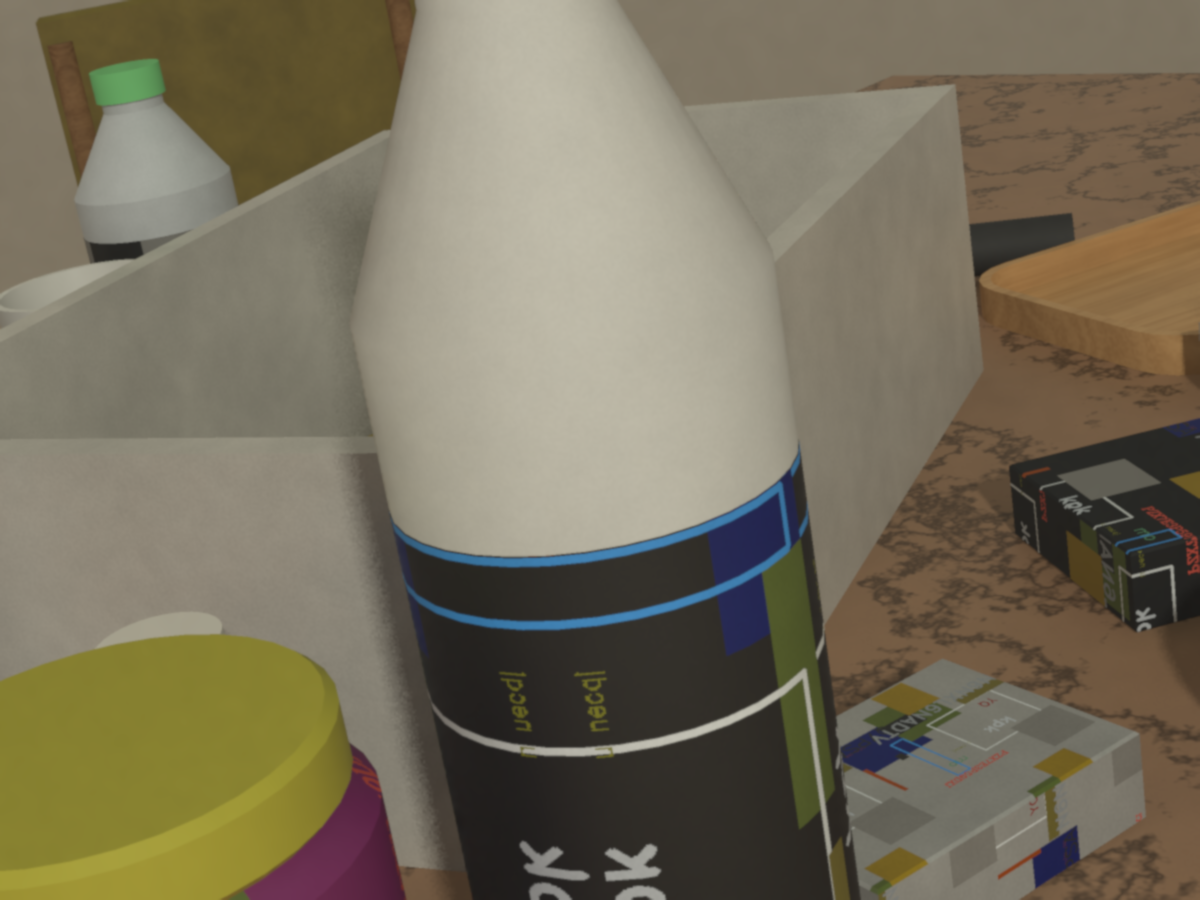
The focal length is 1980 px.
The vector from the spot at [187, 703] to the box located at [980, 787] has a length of 9 inches.
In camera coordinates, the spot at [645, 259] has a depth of 13 inches.
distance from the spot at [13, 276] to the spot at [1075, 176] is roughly 111 inches
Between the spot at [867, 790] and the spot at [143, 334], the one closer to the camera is the spot at [867, 790].
